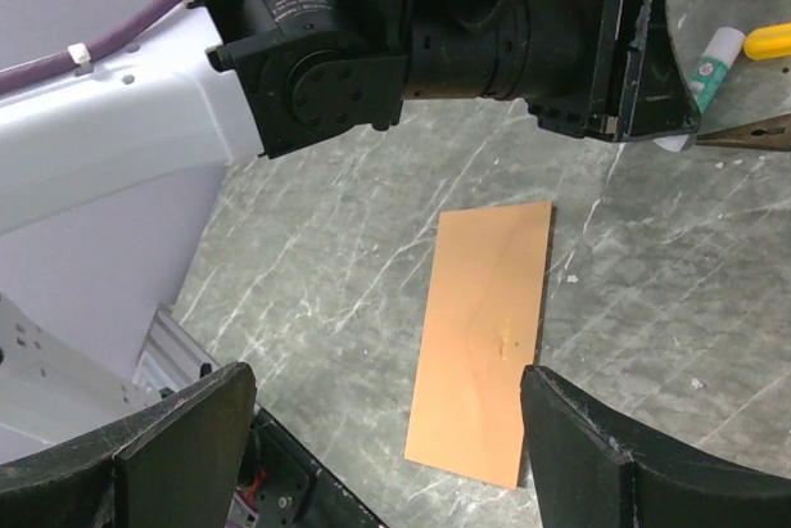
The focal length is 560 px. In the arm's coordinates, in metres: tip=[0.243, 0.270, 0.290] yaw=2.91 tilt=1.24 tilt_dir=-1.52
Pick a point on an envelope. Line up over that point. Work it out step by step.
Envelope: pixel (483, 341)
Where the gripper would land: (674, 422)
Gap right in the image: about -0.135 m
Gap up in the image: about 0.070 m
Image right, in the arm's axes = (cos(yaw), sin(yaw)) = (cos(2.91), sin(2.91)) = (-0.973, 0.230)
Image up, in the arm's axes = (-sin(yaw), cos(yaw)) = (-0.230, -0.973)
Move = gap right * image right + gap up * image up = -0.135 * (-0.973, 0.230) + 0.070 * (-0.230, -0.973) = (0.115, -0.099) m
Goal = tip + move = (0.243, 0.270) + (0.115, -0.099) = (0.358, 0.171) m
Length of the move = sqrt(0.115^2 + (-0.099)^2) = 0.152 m
Lined up to begin with (within 0.02 m)? 0.152 >= 0.02, so no
